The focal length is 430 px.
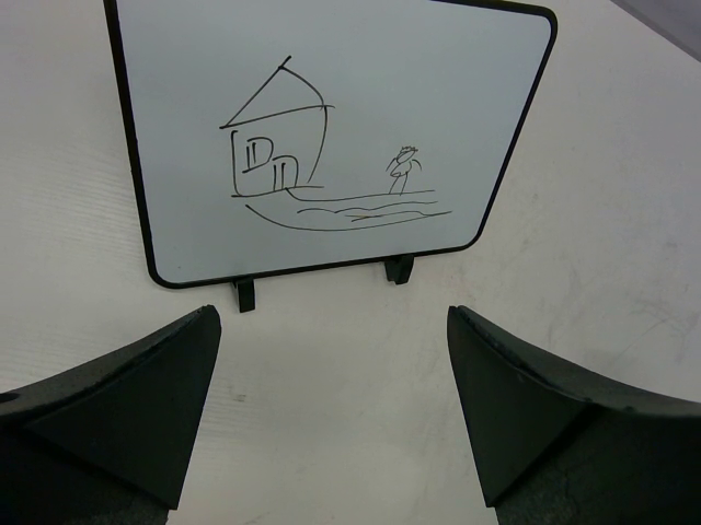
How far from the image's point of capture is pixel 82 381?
0.277 feet

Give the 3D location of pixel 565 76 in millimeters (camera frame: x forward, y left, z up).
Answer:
(522, -266, 235)

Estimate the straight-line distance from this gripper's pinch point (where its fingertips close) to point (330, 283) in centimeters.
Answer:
24.6

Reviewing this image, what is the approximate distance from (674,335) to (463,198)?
1.430ft

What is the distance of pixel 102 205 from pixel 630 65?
65.5 centimetres

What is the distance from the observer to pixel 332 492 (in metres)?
0.39

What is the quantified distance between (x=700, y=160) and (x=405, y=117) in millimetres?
570

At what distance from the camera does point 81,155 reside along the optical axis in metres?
0.32

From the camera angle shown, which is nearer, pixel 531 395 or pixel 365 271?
pixel 531 395

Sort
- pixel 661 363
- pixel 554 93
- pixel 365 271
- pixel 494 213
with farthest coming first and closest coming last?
pixel 661 363
pixel 554 93
pixel 494 213
pixel 365 271

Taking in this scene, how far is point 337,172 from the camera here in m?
0.32

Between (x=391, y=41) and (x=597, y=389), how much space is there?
10.23 inches

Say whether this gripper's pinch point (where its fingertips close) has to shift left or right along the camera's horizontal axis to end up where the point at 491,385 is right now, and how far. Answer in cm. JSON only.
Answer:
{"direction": "right", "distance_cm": 4.0}

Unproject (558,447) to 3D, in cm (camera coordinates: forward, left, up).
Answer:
(7.1, -3.5, -3.0)

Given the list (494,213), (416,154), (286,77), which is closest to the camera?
(286,77)

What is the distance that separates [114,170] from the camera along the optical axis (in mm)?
329

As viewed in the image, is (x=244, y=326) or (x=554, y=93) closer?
(x=244, y=326)

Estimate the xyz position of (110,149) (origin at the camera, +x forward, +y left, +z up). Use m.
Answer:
(0.329, 0.183, 0.091)

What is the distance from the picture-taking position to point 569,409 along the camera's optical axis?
2.66 inches

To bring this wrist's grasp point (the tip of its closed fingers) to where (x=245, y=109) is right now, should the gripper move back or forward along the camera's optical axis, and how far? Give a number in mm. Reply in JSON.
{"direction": "forward", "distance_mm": 116}

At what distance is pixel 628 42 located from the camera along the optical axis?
1.865 feet

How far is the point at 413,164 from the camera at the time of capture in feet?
1.12

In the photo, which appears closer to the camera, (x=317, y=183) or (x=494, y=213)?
(x=317, y=183)

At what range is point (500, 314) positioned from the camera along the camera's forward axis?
472 mm

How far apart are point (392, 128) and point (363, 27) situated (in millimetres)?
72

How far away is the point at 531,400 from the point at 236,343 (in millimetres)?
311

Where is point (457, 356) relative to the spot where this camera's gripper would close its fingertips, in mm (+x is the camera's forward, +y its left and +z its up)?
(-11, -40, -11)
